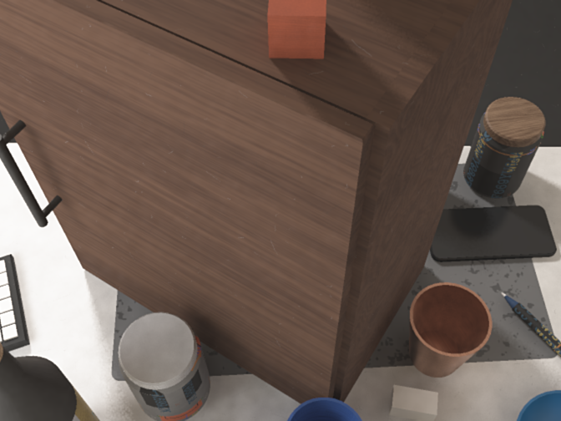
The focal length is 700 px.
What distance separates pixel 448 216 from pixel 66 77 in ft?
1.875

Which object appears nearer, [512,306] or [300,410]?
[300,410]

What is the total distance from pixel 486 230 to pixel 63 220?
528mm

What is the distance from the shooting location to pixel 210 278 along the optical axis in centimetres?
65.6

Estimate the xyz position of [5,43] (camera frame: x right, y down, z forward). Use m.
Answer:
(-0.210, -0.128, 0.524)

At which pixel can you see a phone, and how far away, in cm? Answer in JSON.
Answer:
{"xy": [492, 234], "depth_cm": 90.9}

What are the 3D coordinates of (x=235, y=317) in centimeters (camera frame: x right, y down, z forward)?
(-4.5, 10.7, 69.8)

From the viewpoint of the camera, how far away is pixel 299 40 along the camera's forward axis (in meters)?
0.394

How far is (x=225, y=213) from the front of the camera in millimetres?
531

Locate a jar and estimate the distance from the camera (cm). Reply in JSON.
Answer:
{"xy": [164, 367], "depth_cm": 69.6}

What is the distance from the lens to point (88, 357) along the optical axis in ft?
2.729

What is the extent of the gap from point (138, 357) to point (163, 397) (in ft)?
0.157

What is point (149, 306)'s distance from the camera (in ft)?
2.787

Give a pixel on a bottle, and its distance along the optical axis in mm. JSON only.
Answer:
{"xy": [19, 383], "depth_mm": 569}

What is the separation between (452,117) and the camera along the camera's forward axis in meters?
0.545

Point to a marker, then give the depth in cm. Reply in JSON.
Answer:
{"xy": [540, 330], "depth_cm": 83.3}

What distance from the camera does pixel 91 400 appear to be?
803 millimetres

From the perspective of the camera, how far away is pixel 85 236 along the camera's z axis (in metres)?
0.783

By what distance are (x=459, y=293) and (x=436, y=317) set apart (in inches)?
2.20

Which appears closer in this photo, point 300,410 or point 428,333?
point 300,410
